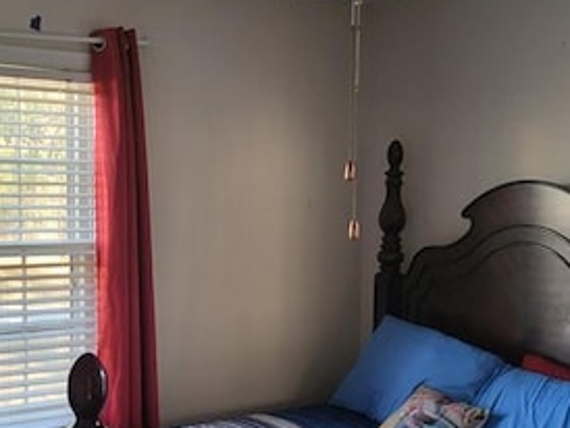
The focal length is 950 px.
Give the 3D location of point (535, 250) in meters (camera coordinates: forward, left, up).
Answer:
(3.45, -0.90, -0.13)

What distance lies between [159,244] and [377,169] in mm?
1116

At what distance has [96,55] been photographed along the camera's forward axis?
140 inches

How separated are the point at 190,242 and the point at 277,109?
71 centimetres

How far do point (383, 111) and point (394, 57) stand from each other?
9.4 inches

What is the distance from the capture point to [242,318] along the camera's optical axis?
404 centimetres

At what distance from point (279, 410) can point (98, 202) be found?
4.05 feet

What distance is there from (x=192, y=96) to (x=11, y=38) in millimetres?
779

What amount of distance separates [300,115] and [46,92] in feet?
3.87

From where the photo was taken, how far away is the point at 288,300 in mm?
4185

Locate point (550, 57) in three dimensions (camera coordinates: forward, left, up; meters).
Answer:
(3.59, -0.98, 0.58)

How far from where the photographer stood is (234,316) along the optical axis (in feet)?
13.2

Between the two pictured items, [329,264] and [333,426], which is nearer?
[333,426]

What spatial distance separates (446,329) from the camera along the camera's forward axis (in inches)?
150

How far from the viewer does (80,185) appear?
3.57 m

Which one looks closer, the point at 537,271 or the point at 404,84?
the point at 537,271

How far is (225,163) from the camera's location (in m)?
3.96

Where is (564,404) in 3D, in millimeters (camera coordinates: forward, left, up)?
(3016, -887, -605)

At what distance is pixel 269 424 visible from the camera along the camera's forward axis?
3.56 meters

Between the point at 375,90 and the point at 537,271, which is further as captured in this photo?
the point at 375,90

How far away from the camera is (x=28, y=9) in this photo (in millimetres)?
3437
